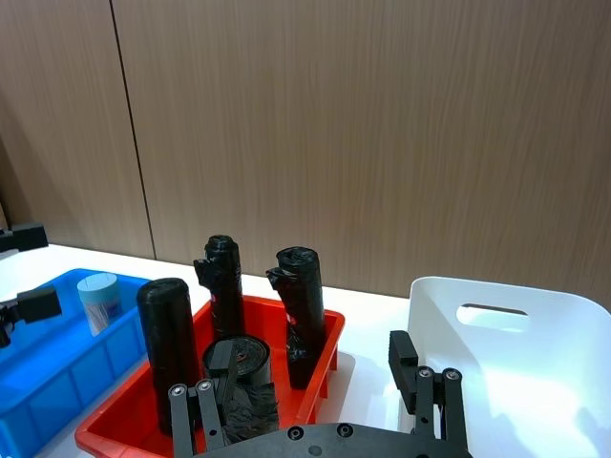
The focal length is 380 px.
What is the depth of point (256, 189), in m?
0.63
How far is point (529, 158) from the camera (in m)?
0.48
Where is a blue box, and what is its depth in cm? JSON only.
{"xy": [53, 353], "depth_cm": 49.2}
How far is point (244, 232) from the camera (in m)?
0.67
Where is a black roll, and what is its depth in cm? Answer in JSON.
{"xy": [164, 304], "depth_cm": 32.5}
